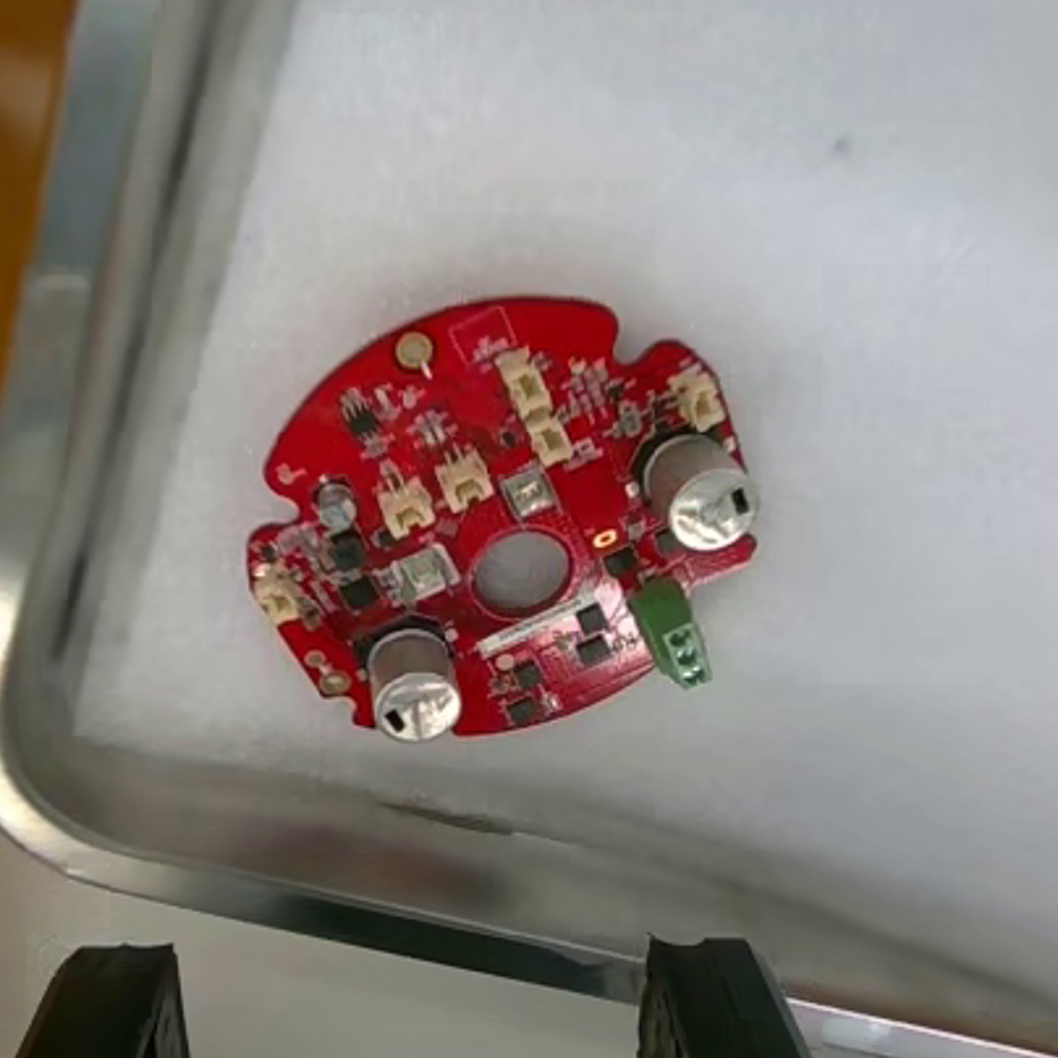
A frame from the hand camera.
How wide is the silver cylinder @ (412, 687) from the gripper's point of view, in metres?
0.015 m.
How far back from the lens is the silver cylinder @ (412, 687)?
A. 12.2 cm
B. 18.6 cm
B. 18.6 cm
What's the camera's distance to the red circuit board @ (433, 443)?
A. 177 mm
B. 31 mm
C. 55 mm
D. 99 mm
A. 177 mm
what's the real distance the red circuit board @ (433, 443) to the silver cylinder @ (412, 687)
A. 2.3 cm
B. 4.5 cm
B. 4.5 cm
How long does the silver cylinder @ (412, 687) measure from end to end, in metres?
0.021 m.
